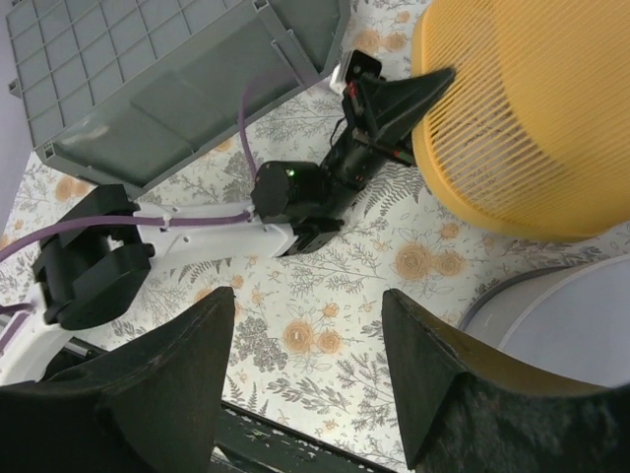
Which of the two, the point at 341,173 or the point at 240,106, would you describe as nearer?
the point at 341,173

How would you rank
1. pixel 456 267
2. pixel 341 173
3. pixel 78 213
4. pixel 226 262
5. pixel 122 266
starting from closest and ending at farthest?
pixel 122 266 → pixel 78 213 → pixel 341 173 → pixel 456 267 → pixel 226 262

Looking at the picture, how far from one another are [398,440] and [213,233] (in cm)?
31.1

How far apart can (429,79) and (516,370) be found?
11.52 inches

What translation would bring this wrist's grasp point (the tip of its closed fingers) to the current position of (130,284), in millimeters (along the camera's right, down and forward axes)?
(-159, 22, 220)

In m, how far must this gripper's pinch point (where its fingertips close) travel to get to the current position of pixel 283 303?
0.417

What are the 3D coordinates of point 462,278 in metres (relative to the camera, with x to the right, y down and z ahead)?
(0.169, 0.048, 0.491)

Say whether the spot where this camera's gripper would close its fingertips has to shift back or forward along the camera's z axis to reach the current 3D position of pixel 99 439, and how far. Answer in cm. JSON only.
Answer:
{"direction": "back", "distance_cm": 9.3}

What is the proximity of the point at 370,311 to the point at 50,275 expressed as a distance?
343mm

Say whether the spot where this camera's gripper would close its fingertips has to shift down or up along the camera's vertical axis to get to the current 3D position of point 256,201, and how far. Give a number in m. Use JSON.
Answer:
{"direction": "up", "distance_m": 0.056}

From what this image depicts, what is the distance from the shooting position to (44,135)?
537mm

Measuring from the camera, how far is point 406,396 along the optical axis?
11.1 centimetres

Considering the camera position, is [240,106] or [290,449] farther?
[240,106]

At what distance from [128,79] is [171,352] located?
20.08 inches

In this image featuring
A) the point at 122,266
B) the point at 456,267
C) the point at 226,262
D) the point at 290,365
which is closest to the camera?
the point at 122,266

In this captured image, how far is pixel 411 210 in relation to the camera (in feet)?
1.727

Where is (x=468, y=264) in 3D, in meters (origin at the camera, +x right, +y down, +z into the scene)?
(0.176, 0.032, 0.492)

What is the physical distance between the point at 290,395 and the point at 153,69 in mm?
429

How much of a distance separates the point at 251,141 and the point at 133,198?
0.216 m

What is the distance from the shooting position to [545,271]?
0.455 metres

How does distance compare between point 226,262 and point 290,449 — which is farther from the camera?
point 226,262

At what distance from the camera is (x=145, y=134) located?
0.574 m

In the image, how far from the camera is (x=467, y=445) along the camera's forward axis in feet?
0.222

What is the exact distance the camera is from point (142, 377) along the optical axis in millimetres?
70

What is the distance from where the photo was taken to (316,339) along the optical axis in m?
0.534

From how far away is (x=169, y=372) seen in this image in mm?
81

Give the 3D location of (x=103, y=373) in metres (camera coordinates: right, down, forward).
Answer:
(-0.036, 0.024, 0.072)
